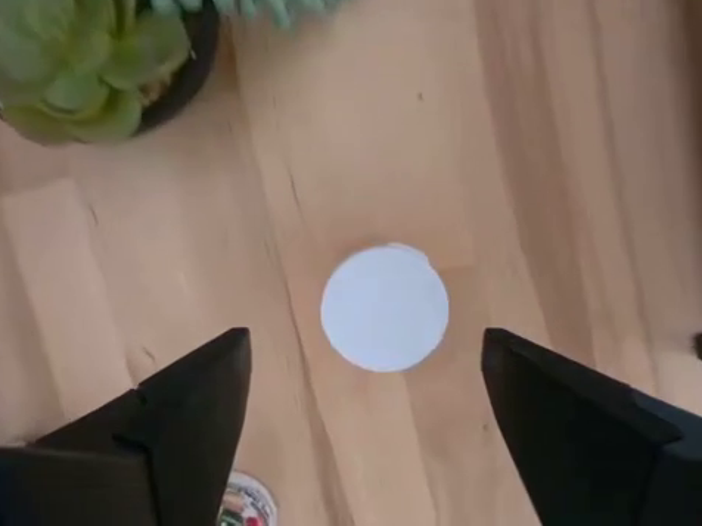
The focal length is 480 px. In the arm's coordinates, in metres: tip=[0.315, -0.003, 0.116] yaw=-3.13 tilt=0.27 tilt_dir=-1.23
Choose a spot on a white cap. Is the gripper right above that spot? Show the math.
White cap: pixel (385, 308)
Where the gripper would land: (373, 300)
Gap right in the picture ~ 0.005 m
Gap up in the picture ~ -0.002 m
Picture right, in the arm's axes = (cos(yaw), sin(yaw)) = (cos(-3.13), sin(-3.13)) = (-1.000, -0.012)
Picture up, in the arm's axes = (-sin(yaw), cos(yaw)) = (0.012, -1.000)
Move = gap right * picture right + gap up * picture up = 0.005 * (-1.000, -0.012) + (-0.002) * (0.012, -1.000) = (-0.005, 0.002) m
Goal = tip + move = (0.315, -0.003) + (-0.005, 0.002) = (0.310, -0.001) m
Distance to move = sqrt((-0.005)**2 + 0.002**2) = 0.005 m
Lined up (within 0.02 m)? 0.005 < 0.02, so yes
